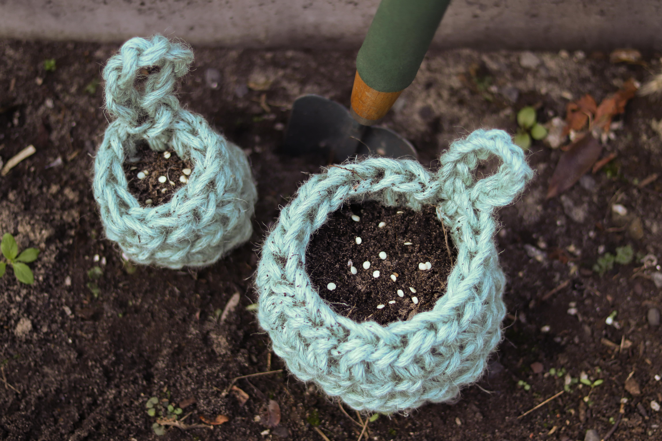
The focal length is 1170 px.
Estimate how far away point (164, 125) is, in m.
0.505
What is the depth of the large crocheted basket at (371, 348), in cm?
49.1
